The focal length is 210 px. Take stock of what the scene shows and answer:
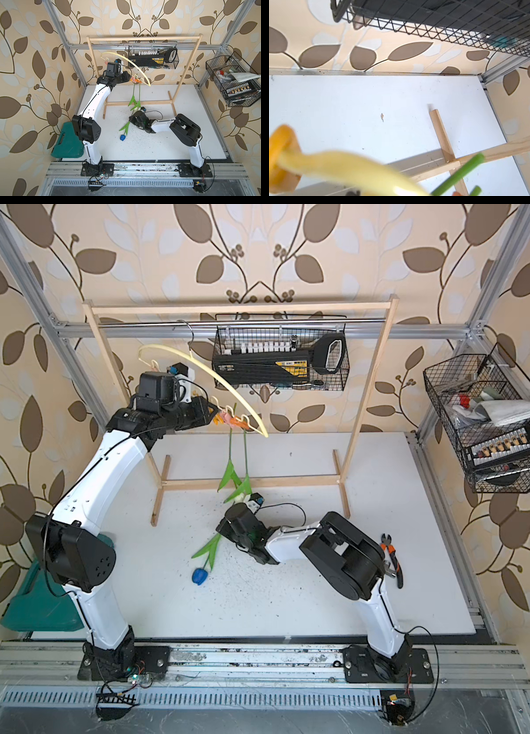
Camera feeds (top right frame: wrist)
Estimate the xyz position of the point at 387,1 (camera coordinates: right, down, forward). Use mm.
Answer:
(-8, -56, 125)

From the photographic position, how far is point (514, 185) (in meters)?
0.665

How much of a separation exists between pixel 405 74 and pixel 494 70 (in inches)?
15.22

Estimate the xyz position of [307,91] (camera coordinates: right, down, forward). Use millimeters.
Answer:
(-199, -14, 432)

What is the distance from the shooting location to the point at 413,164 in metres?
0.506

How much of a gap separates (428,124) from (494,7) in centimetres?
44.3

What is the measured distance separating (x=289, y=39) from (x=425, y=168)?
39.9 cm

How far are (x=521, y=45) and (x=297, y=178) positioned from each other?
0.254 meters

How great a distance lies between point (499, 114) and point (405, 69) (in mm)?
442

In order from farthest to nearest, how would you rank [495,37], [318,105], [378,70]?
[378,70], [318,105], [495,37]

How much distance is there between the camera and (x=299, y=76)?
0.435 m

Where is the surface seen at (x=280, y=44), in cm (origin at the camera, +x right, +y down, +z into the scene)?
(-22.6, -9.4, 37.3)

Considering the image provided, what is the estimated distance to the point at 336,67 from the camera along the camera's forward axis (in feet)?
1.623

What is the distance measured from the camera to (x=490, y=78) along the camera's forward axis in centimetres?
83.3

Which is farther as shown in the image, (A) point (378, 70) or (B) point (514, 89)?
(B) point (514, 89)

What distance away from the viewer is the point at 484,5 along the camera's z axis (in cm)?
14.9

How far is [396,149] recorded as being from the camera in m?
0.496

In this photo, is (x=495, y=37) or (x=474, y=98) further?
(x=474, y=98)

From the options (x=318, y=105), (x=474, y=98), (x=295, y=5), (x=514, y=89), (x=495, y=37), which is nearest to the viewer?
(x=495, y=37)

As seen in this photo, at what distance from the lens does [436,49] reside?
1.840 ft

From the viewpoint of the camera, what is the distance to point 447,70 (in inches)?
27.74

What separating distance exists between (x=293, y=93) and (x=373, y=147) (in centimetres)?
20.2

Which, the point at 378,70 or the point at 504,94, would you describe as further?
the point at 504,94
